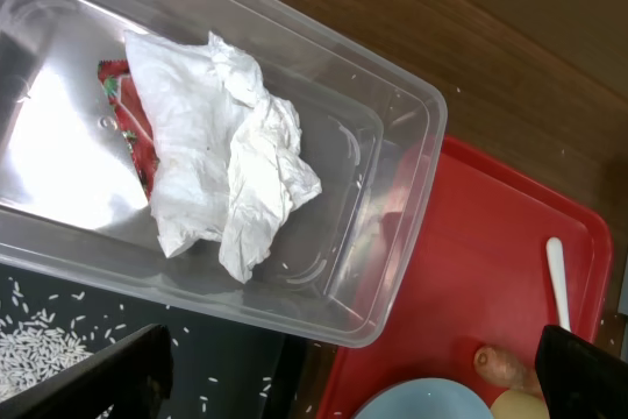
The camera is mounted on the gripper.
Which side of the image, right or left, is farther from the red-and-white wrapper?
right
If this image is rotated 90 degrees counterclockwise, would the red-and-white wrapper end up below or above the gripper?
below
